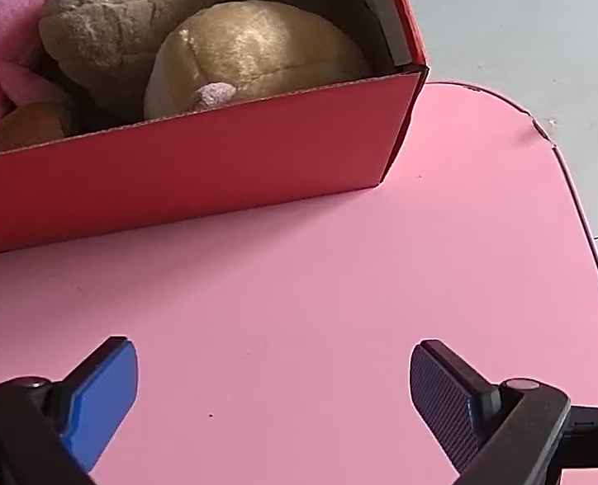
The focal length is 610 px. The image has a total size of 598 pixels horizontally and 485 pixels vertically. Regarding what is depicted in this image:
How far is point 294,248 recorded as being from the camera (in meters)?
0.287

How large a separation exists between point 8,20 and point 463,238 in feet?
0.815

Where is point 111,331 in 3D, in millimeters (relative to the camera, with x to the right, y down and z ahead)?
(-86, 42, 274)

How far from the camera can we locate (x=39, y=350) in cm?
27.1

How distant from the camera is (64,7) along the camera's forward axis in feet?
0.788

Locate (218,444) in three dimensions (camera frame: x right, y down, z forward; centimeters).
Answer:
(-3.4, 8.7, 25.4)

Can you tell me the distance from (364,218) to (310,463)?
0.381 feet

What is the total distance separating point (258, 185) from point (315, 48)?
0.235ft

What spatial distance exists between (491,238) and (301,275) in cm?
9.2

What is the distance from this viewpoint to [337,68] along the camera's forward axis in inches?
8.65

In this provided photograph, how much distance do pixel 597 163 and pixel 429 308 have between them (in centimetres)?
42.2

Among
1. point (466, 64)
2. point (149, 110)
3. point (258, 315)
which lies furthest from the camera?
point (466, 64)

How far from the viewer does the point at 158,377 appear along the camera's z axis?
10.45 inches

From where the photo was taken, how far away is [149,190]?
0.243m

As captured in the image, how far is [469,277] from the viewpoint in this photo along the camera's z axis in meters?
0.280

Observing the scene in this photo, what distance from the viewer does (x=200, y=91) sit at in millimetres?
204

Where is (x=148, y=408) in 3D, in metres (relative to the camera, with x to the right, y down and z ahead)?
(-0.066, 0.074, 0.260)

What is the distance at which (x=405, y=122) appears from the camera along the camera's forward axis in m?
0.227

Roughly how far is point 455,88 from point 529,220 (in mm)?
84

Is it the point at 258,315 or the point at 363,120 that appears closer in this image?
the point at 363,120

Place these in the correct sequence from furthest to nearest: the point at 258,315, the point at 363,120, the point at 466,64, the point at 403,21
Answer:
the point at 466,64
the point at 258,315
the point at 363,120
the point at 403,21

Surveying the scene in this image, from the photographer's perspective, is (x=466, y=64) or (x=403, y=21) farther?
(x=466, y=64)

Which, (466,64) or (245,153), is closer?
(245,153)
